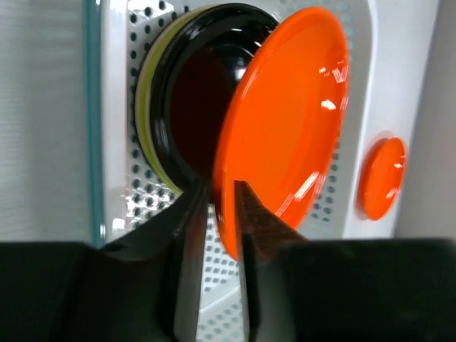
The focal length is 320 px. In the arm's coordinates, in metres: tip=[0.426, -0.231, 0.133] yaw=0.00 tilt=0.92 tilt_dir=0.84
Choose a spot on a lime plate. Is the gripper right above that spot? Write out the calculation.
Lime plate: pixel (144, 107)
Going straight down, the gripper lands at: (137, 151)
Offset right in the picture ≈ 0.003 m
Offset up in the picture ≈ 0.030 m
Picture right, in the arm's axes = (cos(yaw), sin(yaw)) = (cos(0.00), sin(0.00)) = (1.000, 0.000)
Picture up, in the arm's axes = (-sin(yaw), cos(yaw)) = (0.000, 1.000)
Move = offset right * picture right + offset up * picture up = 0.003 * (1.000, 0.000) + 0.030 * (0.000, 1.000) = (0.003, 0.030) m
Goal = tip + move = (0.426, -0.231) + (0.003, 0.030) = (0.429, -0.201) m
Distance to move = sqrt(0.003^2 + 0.030^2) = 0.030 m
Lined up (within 0.02 m)? 0.030 >= 0.02, so no
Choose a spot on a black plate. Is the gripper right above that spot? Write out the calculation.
Black plate: pixel (197, 107)
Going straight down, the gripper lands at: (137, 151)
Offset right in the picture ≈ 0.038 m
Offset up in the picture ≈ 0.028 m
Picture right, in the arm's axes = (cos(yaw), sin(yaw)) = (cos(0.00), sin(0.00)) = (1.000, 0.000)
Picture up, in the arm's axes = (-sin(yaw), cos(yaw)) = (0.000, 1.000)
Move = offset right * picture right + offset up * picture up = 0.038 * (1.000, 0.000) + 0.028 * (0.000, 1.000) = (0.038, 0.028) m
Goal = tip + move = (0.426, -0.231) + (0.038, 0.028) = (0.464, -0.203) m
Distance to move = sqrt(0.038^2 + 0.028^2) = 0.047 m
Lined up (within 0.02 m)? 0.047 >= 0.02, so no
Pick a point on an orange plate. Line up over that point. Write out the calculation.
Orange plate: pixel (287, 114)
Going straight down, the gripper lands at: (137, 151)
Offset right in the picture ≈ 0.071 m
Offset up in the picture ≈ 0.025 m
Picture right, in the arm's axes = (cos(yaw), sin(yaw)) = (cos(0.00), sin(0.00)) = (1.000, 0.000)
Picture up, in the arm's axes = (-sin(yaw), cos(yaw)) = (0.000, 1.000)
Move = offset right * picture right + offset up * picture up = 0.071 * (1.000, 0.000) + 0.025 * (0.000, 1.000) = (0.071, 0.025) m
Goal = tip + move = (0.426, -0.231) + (0.071, 0.025) = (0.497, -0.206) m
Distance to move = sqrt(0.071^2 + 0.025^2) = 0.075 m
Lined up to begin with (within 0.02 m)? 0.075 >= 0.02, so no
